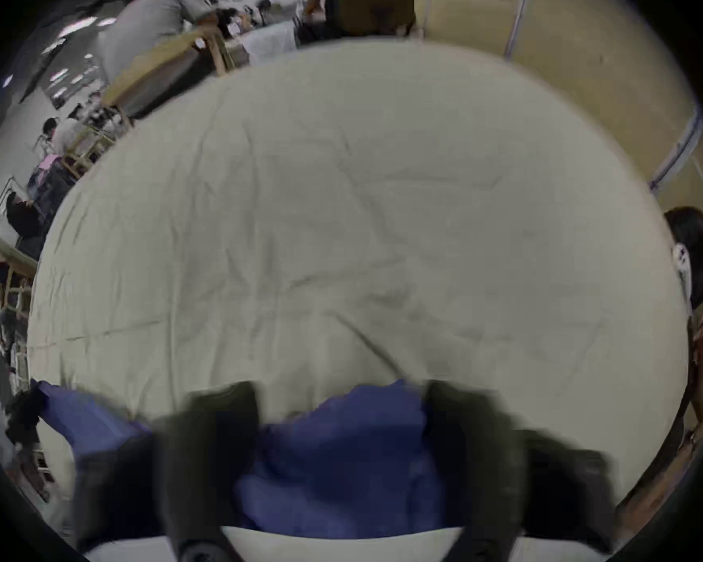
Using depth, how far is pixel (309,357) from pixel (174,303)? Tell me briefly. The real-world distance between pixel (309,357) and pixel (174,303) is approximately 0.122 meters.
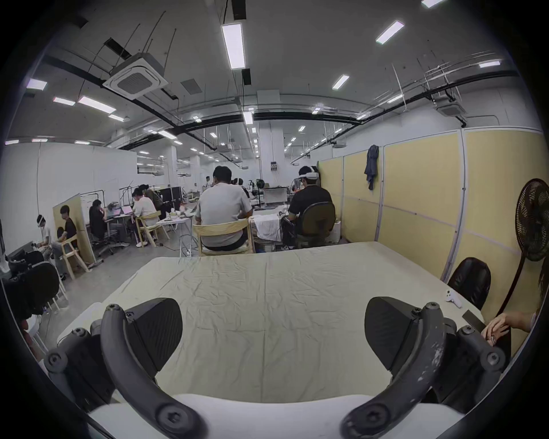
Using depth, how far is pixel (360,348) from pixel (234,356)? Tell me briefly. The real-world distance between pixel (360,348) and pixel (234,356) is approximately 0.433 meters.
